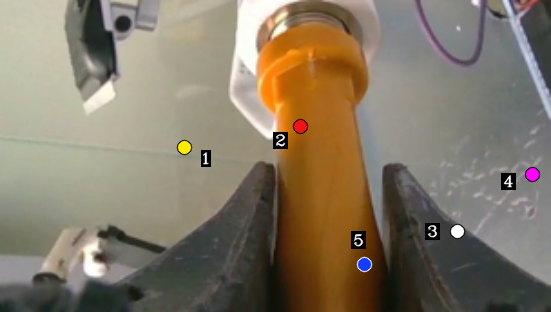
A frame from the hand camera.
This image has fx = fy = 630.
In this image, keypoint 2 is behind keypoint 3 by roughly four centimetres.
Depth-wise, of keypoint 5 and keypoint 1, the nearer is keypoint 5.
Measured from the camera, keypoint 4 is fifty-six centimetres away.
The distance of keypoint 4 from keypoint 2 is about forty-nine centimetres.
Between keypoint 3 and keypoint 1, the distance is one hundred seventy-one centimetres.
